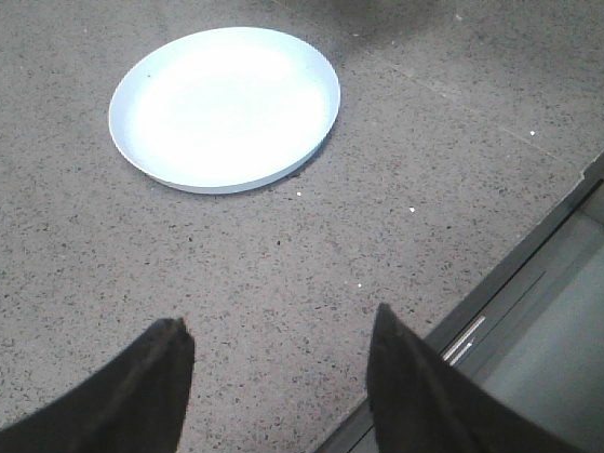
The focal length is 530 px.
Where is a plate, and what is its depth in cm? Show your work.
Position in the image: (223, 110)
Endpoints: (109, 110), (337, 110)
Apparent size = 337 − 109 = 228 px
Actual size ≈ 18.0 cm
Depth = focal length × actual size / apparent size = 530 × 18.0 / 228 = 41.8 cm
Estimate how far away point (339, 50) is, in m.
0.475
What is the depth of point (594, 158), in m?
0.382
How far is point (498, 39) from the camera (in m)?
0.466
